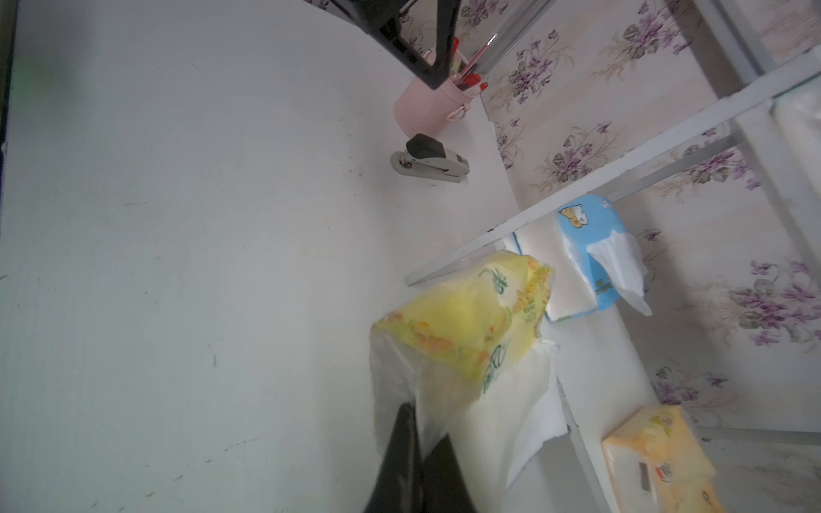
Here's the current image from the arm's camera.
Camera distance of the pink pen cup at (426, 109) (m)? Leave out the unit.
0.465

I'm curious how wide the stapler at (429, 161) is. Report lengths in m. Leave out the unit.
0.066

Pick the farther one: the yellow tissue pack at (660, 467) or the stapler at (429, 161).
stapler

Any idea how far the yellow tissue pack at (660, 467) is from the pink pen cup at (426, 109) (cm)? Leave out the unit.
48.6

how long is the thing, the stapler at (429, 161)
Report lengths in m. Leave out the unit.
0.131

